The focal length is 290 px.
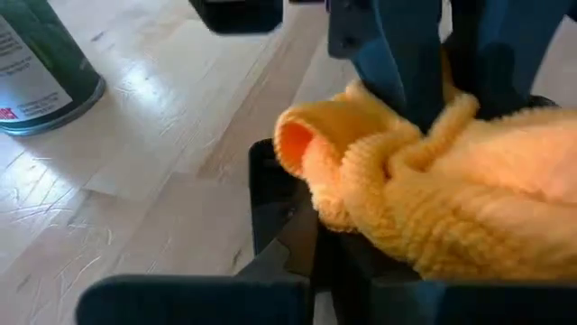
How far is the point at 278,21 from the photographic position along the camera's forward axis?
0.453 ft

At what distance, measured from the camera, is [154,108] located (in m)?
0.182

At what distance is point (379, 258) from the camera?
0.065 meters

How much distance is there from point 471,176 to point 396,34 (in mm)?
46

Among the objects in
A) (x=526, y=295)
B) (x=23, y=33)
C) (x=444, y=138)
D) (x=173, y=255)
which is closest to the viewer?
(x=526, y=295)

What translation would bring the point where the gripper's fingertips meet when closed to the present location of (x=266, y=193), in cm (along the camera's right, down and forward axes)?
(-2.1, -0.7, 1.8)

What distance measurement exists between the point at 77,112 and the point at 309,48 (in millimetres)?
160

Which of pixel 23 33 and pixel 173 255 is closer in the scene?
pixel 173 255

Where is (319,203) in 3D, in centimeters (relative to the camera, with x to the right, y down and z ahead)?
(0.8, 1.1, 8.4)

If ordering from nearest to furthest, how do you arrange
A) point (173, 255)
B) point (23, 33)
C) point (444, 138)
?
point (444, 138)
point (173, 255)
point (23, 33)

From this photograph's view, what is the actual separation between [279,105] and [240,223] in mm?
77

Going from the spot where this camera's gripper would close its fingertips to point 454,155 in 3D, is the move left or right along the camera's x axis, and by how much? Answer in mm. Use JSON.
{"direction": "right", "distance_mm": 33}

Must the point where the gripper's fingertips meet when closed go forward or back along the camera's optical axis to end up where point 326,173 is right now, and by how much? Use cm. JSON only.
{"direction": "back", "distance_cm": 2.4}

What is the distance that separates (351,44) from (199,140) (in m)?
0.093

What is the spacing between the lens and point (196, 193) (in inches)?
5.45

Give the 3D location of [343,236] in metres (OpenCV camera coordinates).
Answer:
(0.014, 0.019, 0.077)

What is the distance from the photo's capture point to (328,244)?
86 mm

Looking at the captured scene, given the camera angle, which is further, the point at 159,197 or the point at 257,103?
the point at 257,103

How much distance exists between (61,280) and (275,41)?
7.52 inches

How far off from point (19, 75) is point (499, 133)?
8.90 inches

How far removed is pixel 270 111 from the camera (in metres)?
0.169

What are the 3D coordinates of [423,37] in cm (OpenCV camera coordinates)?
(3.9, -3.8, 8.5)

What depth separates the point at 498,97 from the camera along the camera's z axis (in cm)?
8.6

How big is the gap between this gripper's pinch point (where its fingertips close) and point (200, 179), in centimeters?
6.5

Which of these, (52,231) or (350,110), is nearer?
(350,110)

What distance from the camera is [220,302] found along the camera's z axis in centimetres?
3.5

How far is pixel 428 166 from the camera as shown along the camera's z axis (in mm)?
78
